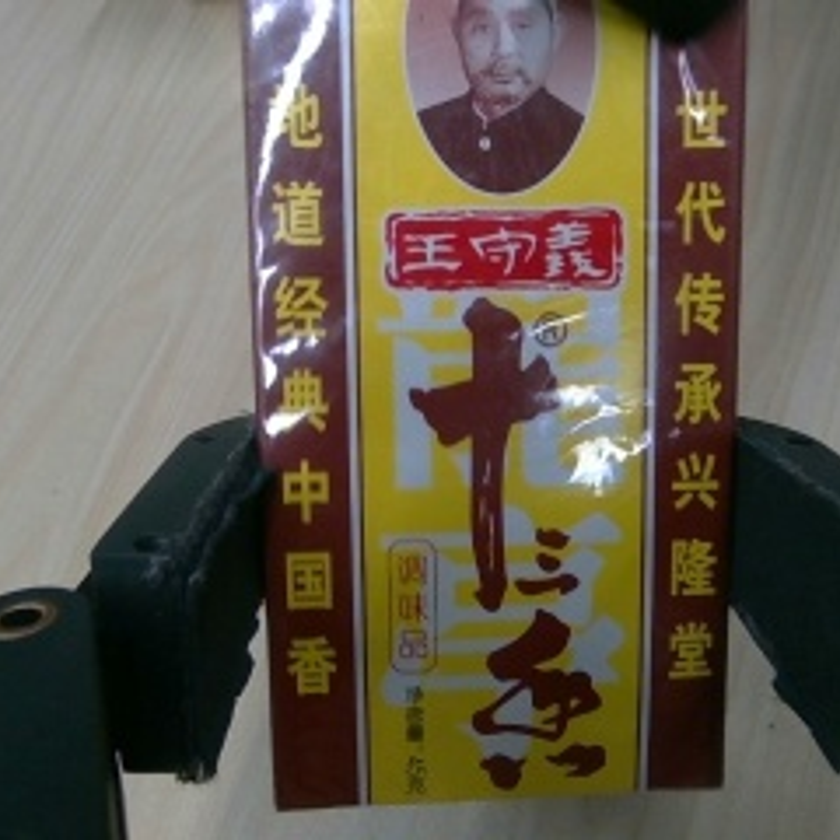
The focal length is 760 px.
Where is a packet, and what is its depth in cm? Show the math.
Position in the image: (495, 257)
Endpoints: (260, 404), (733, 404)
Size in the image = 733 - 260 = 473 px
Actual size ~ 5.3 cm
Depth = focal length * actual size / size in the image = 760 * 5.3 / 473 = 8.5 cm
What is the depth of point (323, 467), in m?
0.085
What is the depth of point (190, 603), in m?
0.067
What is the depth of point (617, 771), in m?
0.090
